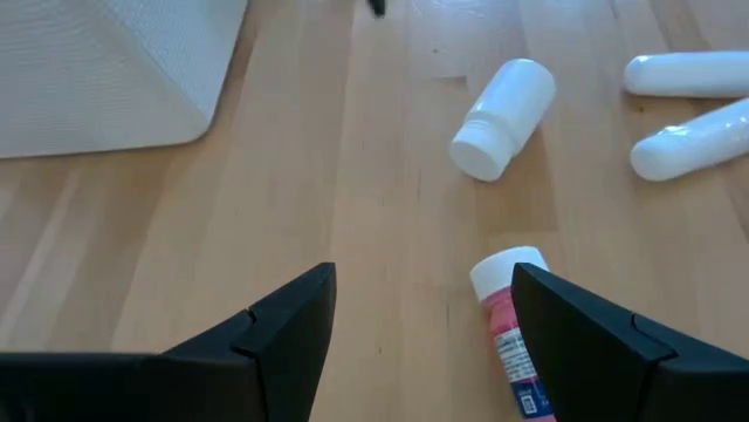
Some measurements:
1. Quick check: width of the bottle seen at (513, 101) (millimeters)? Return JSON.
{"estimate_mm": 40}
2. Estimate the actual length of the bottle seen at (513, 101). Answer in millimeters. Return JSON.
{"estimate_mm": 81}
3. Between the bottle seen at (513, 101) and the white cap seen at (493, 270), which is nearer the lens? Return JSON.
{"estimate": "white cap"}
